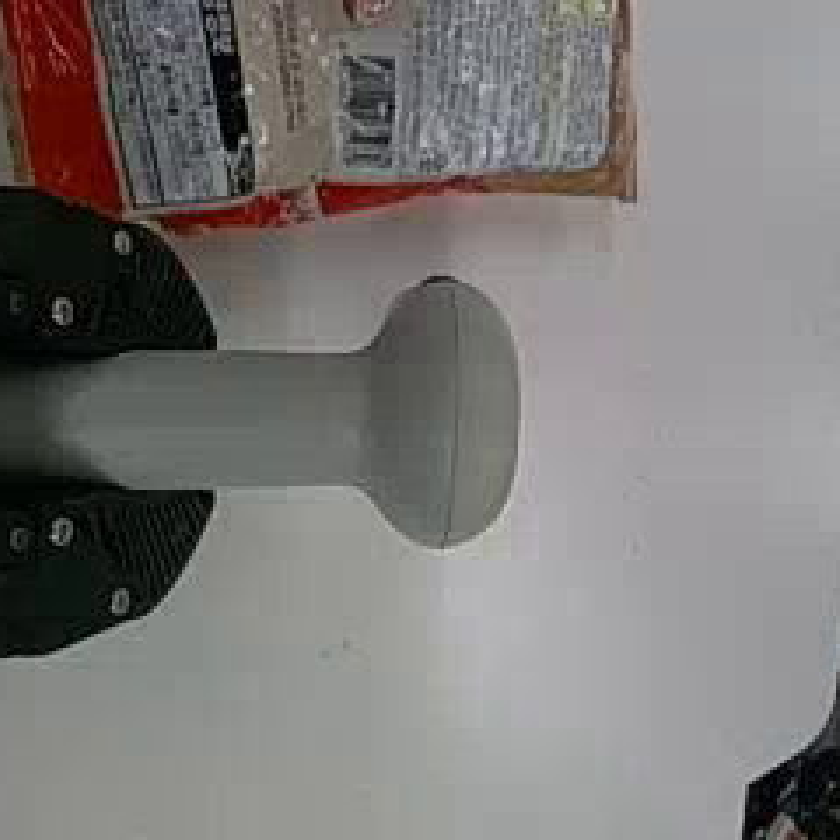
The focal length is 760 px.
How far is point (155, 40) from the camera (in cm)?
18.6
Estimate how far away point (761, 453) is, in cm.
43.6
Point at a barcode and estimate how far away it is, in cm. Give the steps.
Position in the image: (365, 68)
Endpoints: (369, 57), (369, 166)
Size in the image = 166 - 57 = 109 px
Physical size ~ 3.0 cm
Depth = focal length * physical size / size in the image = 760 * 3.0 / 109 = 20.9 cm
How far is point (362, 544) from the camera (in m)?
0.29
